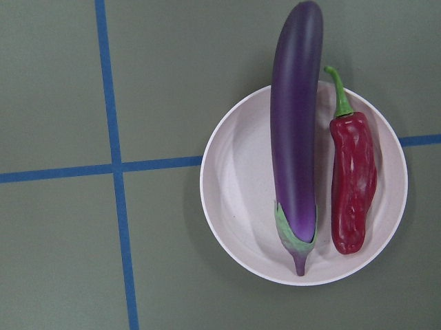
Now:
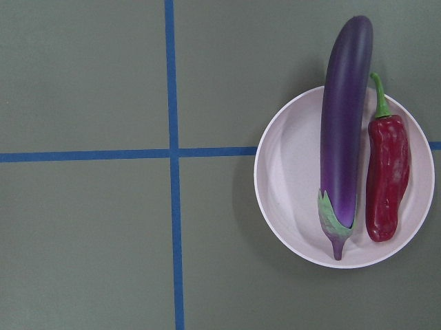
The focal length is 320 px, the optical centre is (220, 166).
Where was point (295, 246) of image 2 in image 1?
[251, 264]
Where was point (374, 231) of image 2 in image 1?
[340, 243]
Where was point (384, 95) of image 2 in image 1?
[344, 90]
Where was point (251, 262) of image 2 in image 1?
[208, 281]
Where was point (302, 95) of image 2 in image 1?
[251, 95]
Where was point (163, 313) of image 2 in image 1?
out of view
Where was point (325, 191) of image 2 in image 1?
[279, 203]
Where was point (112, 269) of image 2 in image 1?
[61, 295]
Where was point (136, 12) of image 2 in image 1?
[64, 15]
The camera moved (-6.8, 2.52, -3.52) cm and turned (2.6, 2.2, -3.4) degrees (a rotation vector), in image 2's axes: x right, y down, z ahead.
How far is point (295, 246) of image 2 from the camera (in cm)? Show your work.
In image 1: (251, 264)
Lens distortion: small
With the camera's turn undone = (251, 264) rotated by (-2.6, -2.2, 3.4) degrees = (233, 281)
Disparity in x = 233 - 295 = -62 px
Pixels from centre = 233 - 220 = 13 px
Depth = (focal length × move right - pixels from centre × move ahead) / disparity = (320 × (-6.8) - 13 × (-3.52)) / (-62) = (-2176 - (-45.76)) / (-62) = -2130.24 / (-62) = 34.4 cm
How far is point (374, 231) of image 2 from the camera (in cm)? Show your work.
In image 1: (340, 243)
Lens distortion: small
With the camera's turn undone = (340, 243) rotated by (-2.6, -2.2, 3.4) degrees = (322, 264)
Disparity in x = 322 - 374 = -52 px
Pixels from centre = 322 - 220 = 102 px
Depth = (focal length × move right - pixels from centre × move ahead) / disparity = (320 × (-6.8) - 102 × (-3.52)) / (-52) = (-2176 - (-359.04)) / (-52) = -1816.96 / (-52) = 34.9 cm
